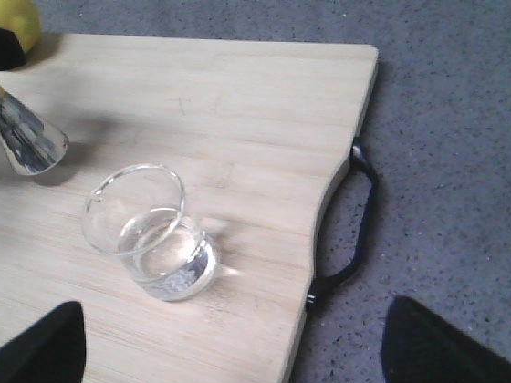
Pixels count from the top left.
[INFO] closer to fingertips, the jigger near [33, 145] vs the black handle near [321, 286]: the black handle
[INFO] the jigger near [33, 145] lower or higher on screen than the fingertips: higher
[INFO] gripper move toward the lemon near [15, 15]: left by 7.0 in / up by 3.5 in / forward by 11.7 in
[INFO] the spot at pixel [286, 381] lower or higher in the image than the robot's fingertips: lower
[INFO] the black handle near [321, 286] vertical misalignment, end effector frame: down by 1.8 in
